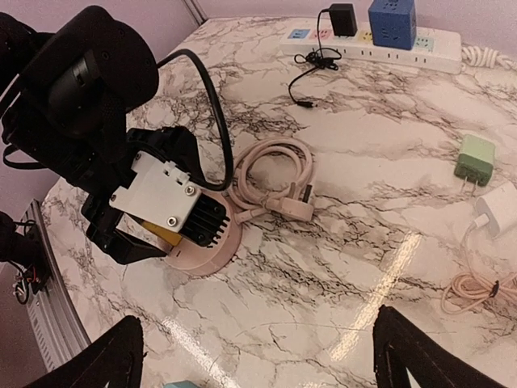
Placing a thin print of this photo face up on a lightbox and looking down, which side would the blue cube at (392, 16) appear on: left or right? Answer: Right
If the green charger at (474, 166) and the blue cube at (392, 16) swapped places, on which side of the green charger at (474, 166) would the blue cube at (392, 16) then be in the image, right or left? Answer: Right
Does the green charger at (474, 166) lie within pixel columns 0 to width / 2? Answer: No
If y increases upward from the bottom of the image, is the y of the white power strip at (437, 48) minus the y of the green charger at (474, 166) positive or negative? Answer: Positive
